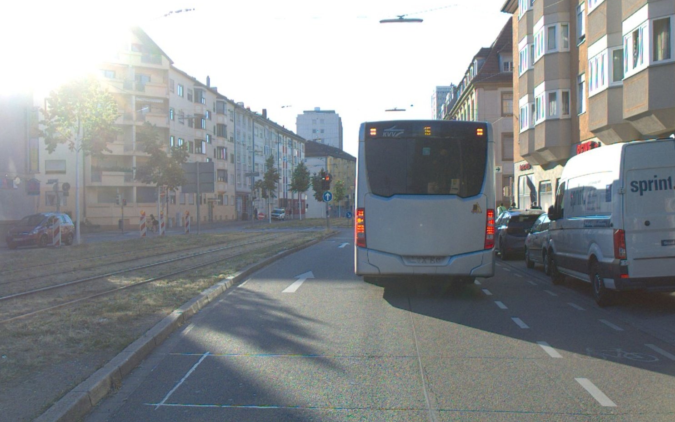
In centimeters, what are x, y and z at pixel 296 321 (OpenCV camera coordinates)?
(-58, 149, 1037)

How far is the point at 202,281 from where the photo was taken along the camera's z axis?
15.0 meters

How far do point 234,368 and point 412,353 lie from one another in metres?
2.00

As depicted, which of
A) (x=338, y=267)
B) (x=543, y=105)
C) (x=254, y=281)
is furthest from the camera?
(x=543, y=105)

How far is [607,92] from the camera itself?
2371 centimetres

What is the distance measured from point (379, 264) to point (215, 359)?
5714mm

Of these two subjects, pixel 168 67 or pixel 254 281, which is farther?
pixel 168 67

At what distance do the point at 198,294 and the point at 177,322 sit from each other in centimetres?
282

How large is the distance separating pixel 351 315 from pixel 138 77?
66.5 metres

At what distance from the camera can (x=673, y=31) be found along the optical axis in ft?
64.5

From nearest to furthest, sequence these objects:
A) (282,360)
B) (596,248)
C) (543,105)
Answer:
(282,360)
(596,248)
(543,105)

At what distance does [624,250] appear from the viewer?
10958 millimetres

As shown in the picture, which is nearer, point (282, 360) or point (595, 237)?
point (282, 360)

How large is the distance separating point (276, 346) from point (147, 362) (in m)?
1.61

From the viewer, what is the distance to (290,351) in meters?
8.07

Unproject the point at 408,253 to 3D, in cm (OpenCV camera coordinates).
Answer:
(126, 71, 1289)

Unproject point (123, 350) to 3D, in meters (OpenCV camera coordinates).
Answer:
(-2.22, 1.38, 7.68)

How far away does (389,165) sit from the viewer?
13.0 m

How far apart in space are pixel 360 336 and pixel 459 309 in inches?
116

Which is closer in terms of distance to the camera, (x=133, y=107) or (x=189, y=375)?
(x=189, y=375)

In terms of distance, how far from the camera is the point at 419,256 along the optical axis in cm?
1293

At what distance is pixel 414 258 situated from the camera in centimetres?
1285

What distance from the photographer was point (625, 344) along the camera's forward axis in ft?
28.3
